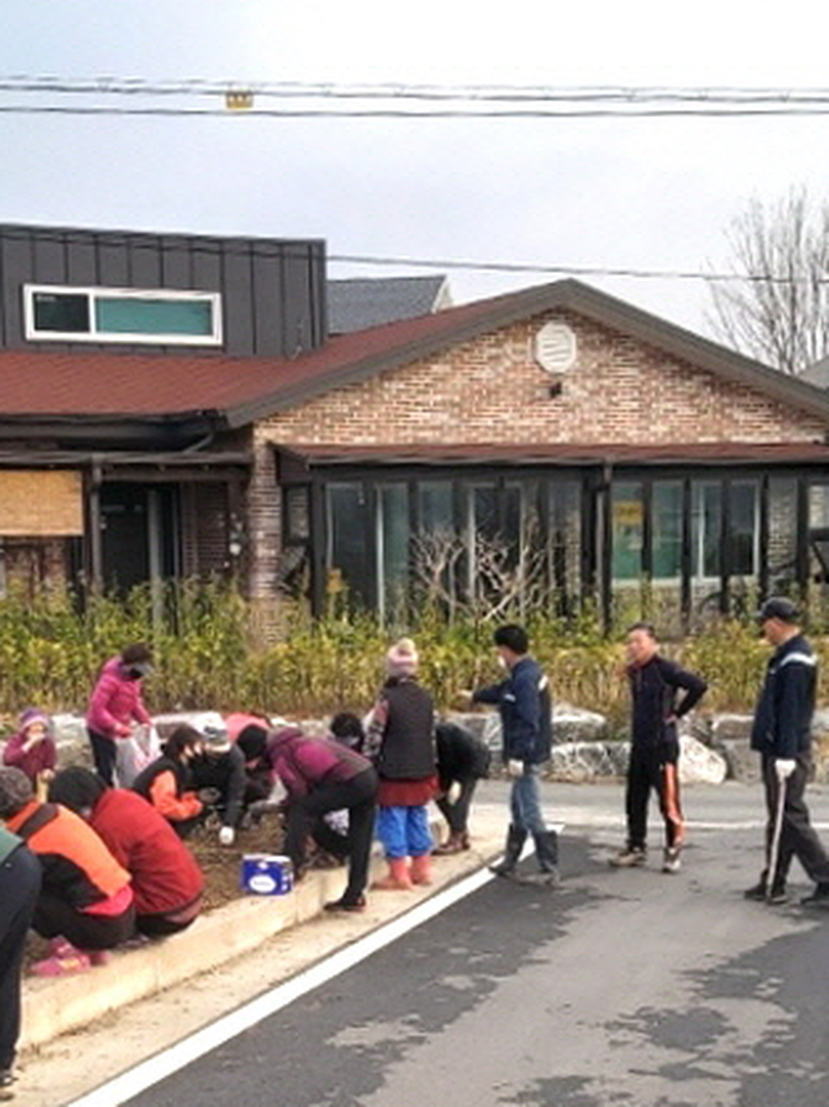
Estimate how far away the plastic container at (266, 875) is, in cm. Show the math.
Opposite edges: (238, 875), (293, 875)
Real span: about 29.9 cm
Span in the image = 293 - 238 = 55 px
Focal length: about 1320 px
Depth = focal length * real span / span in the image = 1320 * 29.9 / 55 = 717.6 cm
